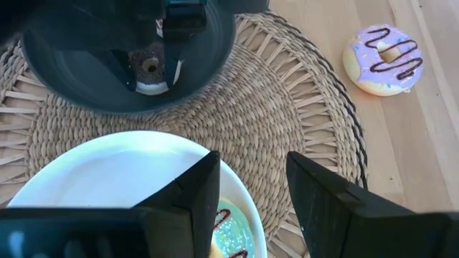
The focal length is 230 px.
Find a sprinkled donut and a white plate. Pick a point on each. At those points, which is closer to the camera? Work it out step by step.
Sprinkled donut: at (383, 61), depth ≈ 24.6 cm
White plate: at (115, 169), depth ≈ 20.0 cm
Depths: 20.0 < 24.6
Answer: white plate
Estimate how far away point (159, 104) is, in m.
0.218
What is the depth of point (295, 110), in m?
0.242
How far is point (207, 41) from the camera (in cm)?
24.1
